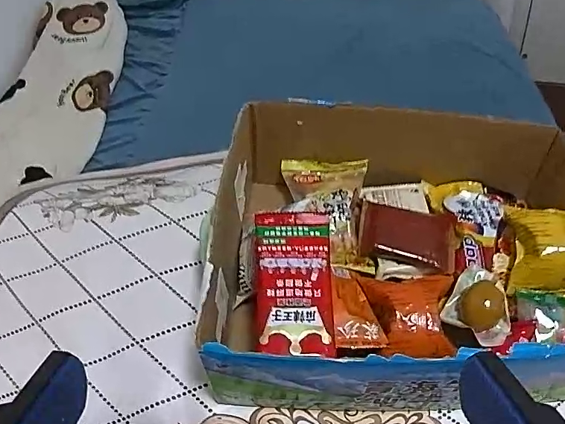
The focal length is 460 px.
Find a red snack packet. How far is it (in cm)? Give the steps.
Position in the image: (294, 281)
Edges: (256, 285), (331, 283)
Size in the image = sqrt((331 - 256)^2 + (285 - 283)^2) = 75 px
Physical size: about 5.6 cm
Depth = focal length * physical size / size in the image = 460 * 5.6 / 75 = 34.3 cm
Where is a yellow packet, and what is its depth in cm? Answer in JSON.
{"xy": [546, 234], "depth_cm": 34.2}
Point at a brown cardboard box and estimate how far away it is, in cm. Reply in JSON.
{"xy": [534, 163], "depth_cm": 43.6}
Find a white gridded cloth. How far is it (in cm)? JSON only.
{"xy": [111, 291], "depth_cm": 39.7}
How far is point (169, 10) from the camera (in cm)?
146.8
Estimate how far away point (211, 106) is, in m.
1.133
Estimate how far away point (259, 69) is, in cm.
120.0
